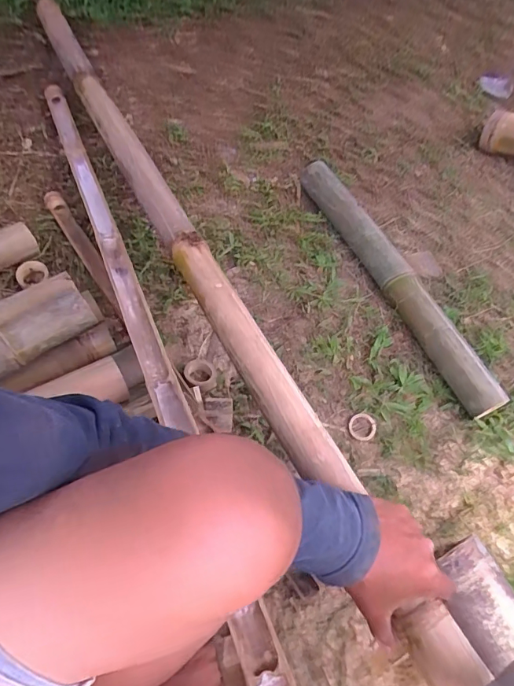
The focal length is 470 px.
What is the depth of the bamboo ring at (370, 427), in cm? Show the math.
Endpoints: (362, 412), (362, 442)
Physical size ≈ 4.8 cm
Size in pixels = 442 − 412 = 30 px
Depth = focal length × physical size / size in pixels = 470 × 4.8 / 30 = 75.2 cm
